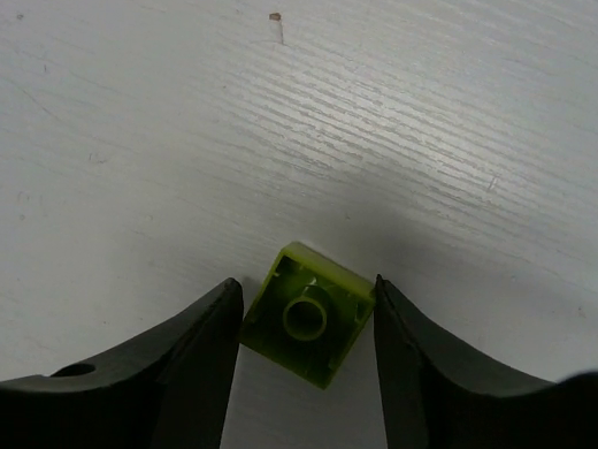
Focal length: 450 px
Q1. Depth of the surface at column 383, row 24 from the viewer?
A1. Maybe 142 mm.

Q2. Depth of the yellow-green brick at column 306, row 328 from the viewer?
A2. Maybe 133 mm.

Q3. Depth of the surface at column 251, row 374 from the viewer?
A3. Maybe 160 mm.

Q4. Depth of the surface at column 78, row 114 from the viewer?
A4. Maybe 161 mm.

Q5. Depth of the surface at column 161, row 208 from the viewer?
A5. Maybe 159 mm.

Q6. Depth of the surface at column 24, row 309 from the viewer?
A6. Maybe 171 mm.

